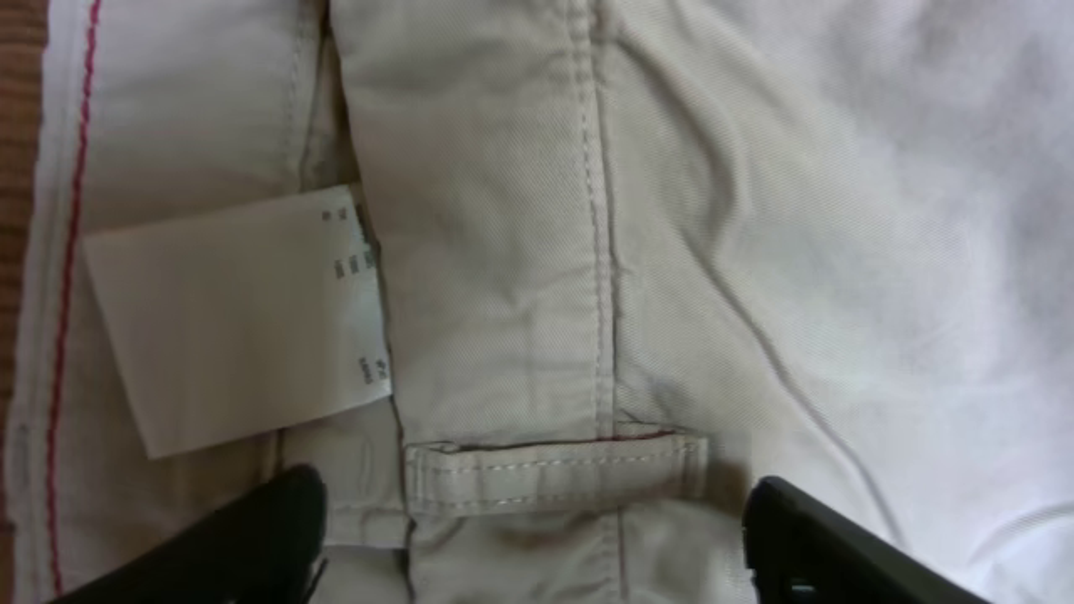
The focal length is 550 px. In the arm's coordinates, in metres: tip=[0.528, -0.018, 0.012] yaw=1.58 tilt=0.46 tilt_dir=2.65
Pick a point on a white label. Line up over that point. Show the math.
White label: at (237, 319)
Where the gripper would land: (530, 491)
Error right in the image ≈ -0.049 m
Error up in the image ≈ 0.030 m
Image right, in the arm's axes = (cos(yaw), sin(yaw)) = (cos(1.58), sin(1.58)) = (-0.009, 1.000)
Image up, in the arm's axes = (-sin(yaw), cos(yaw)) = (-1.000, -0.009)
Move = error right × image right + error up × image up = -0.049 × (-0.009, 1.000) + 0.030 × (-1.000, -0.009) = (-0.030, -0.049) m
New position = tip + move = (0.528, -0.018) + (-0.030, -0.049) = (0.498, -0.067) m
Distance to move = √((-0.030)² + (-0.049)²) = 0.057 m
Lined up to begin with (within 0.02 m)? 0.057 ≥ 0.02, so no
